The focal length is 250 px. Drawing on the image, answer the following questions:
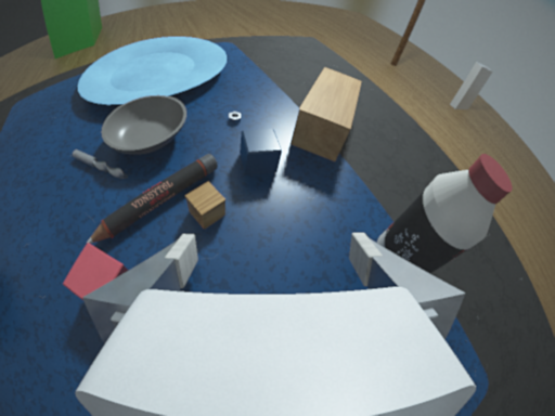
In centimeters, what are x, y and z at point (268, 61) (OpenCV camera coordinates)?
(-1.6, -24.9, 38.4)

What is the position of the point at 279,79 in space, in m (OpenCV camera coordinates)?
(0.002, -0.193, 0.349)

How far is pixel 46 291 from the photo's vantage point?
0.137 m

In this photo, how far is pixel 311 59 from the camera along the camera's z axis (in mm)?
420

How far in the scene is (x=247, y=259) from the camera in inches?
7.45

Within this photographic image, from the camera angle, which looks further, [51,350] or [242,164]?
[242,164]

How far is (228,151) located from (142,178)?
3.48 inches

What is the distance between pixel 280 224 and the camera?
211mm

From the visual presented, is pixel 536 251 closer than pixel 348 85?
No

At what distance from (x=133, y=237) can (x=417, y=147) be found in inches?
14.14

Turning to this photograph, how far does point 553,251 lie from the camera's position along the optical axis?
128.4 cm

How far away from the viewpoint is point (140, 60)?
33.4cm

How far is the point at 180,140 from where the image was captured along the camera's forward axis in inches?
9.70

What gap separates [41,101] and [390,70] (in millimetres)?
2883

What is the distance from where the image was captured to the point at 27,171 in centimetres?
19.0

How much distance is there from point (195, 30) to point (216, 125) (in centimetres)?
266.0

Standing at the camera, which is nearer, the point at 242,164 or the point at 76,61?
the point at 242,164
